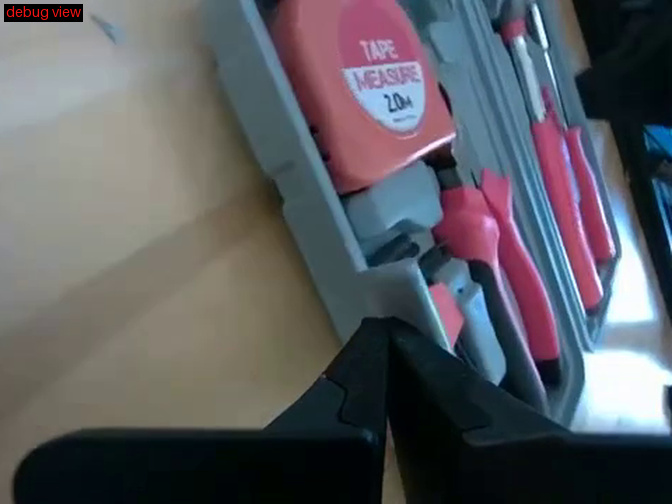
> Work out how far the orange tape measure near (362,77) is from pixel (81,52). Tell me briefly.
~6.3 centimeters
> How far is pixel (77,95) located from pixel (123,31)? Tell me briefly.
My estimate is 2.0 centimeters.
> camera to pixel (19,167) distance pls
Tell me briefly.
8.2 centimeters from the camera.
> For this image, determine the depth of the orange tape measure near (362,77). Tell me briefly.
Somewhere near 11.5 centimeters.
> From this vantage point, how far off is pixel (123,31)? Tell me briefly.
It's 10.0 centimeters away.
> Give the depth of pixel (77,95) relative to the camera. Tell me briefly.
Approximately 9.1 centimeters.
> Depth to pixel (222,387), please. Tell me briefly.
Roughly 10.6 centimeters.
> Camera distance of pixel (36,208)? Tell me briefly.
About 8.3 centimeters.
